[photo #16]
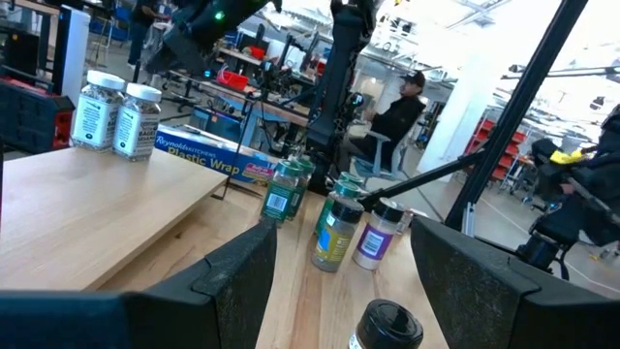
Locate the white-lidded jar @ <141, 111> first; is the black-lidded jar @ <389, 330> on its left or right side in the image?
right
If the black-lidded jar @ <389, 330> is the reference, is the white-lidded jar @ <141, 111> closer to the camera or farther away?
farther
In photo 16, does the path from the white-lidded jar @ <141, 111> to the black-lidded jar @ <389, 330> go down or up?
down
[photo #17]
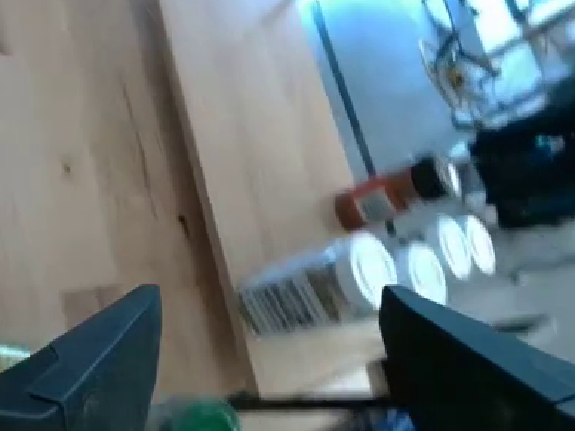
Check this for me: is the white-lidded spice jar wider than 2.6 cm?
yes
